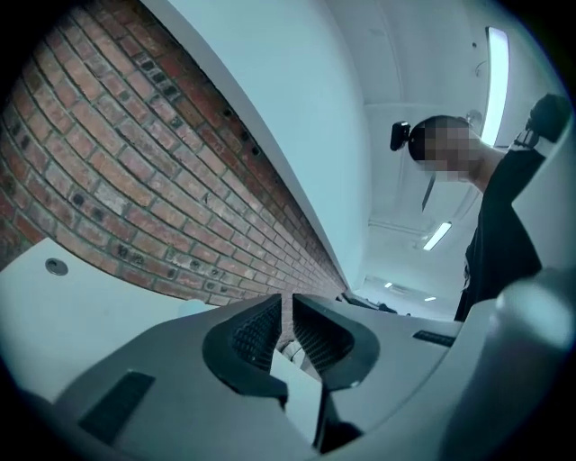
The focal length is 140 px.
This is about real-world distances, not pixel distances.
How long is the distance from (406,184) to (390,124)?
1.01 metres

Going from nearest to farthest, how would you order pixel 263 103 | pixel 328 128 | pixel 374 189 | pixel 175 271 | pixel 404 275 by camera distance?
pixel 263 103, pixel 175 271, pixel 328 128, pixel 374 189, pixel 404 275

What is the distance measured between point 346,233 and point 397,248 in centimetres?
278.3

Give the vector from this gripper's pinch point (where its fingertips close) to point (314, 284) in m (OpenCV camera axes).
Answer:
(0.290, 0.530, 1.271)

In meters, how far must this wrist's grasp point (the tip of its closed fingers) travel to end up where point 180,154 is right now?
0.48

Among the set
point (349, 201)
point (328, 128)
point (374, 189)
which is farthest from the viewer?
point (374, 189)

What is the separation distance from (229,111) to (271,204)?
1.439ft

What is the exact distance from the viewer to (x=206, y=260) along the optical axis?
46.8cm

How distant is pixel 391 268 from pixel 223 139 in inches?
182.50

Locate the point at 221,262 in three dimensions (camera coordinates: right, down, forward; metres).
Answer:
(-0.266, 0.136, 0.522)

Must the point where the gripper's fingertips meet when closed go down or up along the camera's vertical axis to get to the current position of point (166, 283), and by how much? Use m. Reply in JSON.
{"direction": "down", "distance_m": 0.131}

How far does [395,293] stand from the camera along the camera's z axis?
3693 mm

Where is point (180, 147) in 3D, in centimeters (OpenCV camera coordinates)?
(-32.1, -25.0, 31.3)

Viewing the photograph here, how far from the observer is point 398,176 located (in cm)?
168.3

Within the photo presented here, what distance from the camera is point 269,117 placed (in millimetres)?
364

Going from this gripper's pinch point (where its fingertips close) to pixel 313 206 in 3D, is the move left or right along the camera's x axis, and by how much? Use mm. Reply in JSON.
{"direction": "right", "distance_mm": 133}

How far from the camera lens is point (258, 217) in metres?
0.62

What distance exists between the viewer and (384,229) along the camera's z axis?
271.7 centimetres

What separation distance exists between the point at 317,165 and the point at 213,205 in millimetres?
508

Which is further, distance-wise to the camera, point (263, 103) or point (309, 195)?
point (309, 195)

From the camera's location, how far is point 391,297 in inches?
147.78

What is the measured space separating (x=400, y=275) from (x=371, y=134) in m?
3.85

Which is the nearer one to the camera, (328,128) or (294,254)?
(328,128)

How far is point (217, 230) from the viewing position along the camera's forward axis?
1.576 ft

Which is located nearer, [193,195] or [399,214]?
[193,195]

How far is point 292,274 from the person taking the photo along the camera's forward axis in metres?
0.97

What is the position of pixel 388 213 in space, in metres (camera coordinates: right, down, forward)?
(2.117, -0.328, 2.448)
